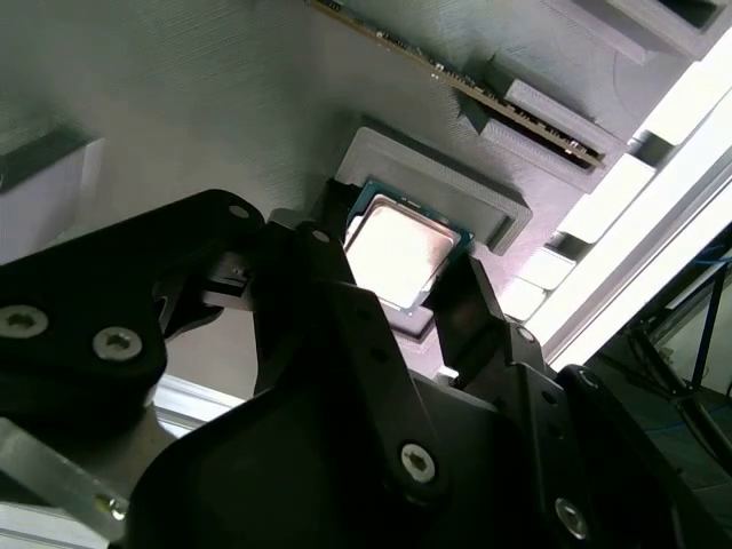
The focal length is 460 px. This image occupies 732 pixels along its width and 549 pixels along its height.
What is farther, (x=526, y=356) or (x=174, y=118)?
(x=174, y=118)

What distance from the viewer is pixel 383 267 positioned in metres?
0.14

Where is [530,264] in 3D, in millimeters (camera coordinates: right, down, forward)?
(61, -2, 167)

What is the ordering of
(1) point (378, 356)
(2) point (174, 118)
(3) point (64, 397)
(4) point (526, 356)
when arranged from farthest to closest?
1. (2) point (174, 118)
2. (4) point (526, 356)
3. (1) point (378, 356)
4. (3) point (64, 397)

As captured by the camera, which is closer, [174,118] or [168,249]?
[168,249]

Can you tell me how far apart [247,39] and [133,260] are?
0.235 ft

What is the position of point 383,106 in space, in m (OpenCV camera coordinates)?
(0.005, -0.047, 0.129)

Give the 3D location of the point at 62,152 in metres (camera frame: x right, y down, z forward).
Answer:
(-0.085, -0.033, 0.125)

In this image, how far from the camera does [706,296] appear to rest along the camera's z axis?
105.2 cm

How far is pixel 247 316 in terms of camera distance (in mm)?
173

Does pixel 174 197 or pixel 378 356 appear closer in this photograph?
pixel 378 356

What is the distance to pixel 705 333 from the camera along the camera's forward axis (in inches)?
37.54

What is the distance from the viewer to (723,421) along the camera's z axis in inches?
52.62

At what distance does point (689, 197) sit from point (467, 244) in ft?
0.26

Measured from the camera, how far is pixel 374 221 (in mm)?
134

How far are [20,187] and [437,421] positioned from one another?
0.11 m

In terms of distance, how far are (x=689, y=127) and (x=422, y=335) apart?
0.352 feet

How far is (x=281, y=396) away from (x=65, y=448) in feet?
0.10

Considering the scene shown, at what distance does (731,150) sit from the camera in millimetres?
143

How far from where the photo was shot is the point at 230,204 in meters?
0.11

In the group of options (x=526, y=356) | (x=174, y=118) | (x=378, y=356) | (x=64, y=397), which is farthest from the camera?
(x=174, y=118)

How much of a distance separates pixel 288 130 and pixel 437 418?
0.09 m

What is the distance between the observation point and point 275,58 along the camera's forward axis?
0.403 ft
